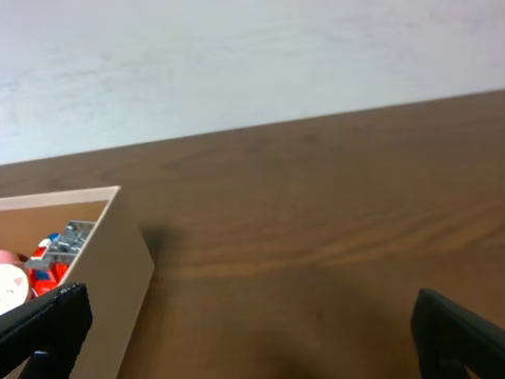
**tool tip to the box at (110,283), distance please
(Unit: inches)**
Roughly 8.0 in.

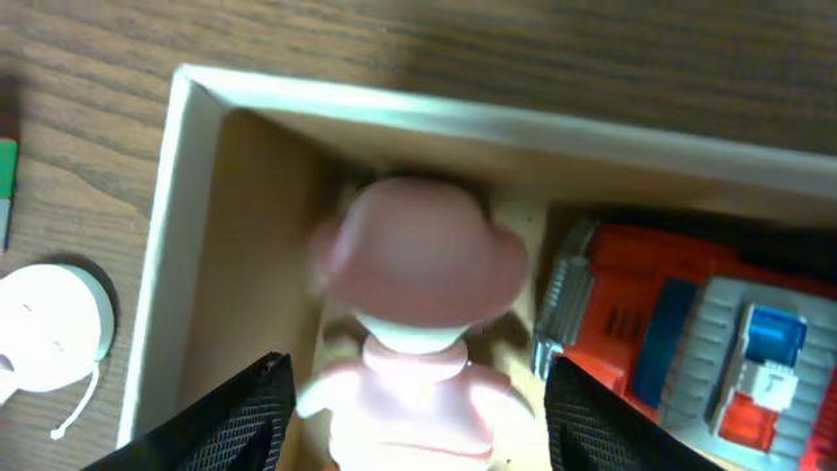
**tool tip to the pink round hat at (419,262), distance please
(Unit: inches)**
Roughly 1.3 in.

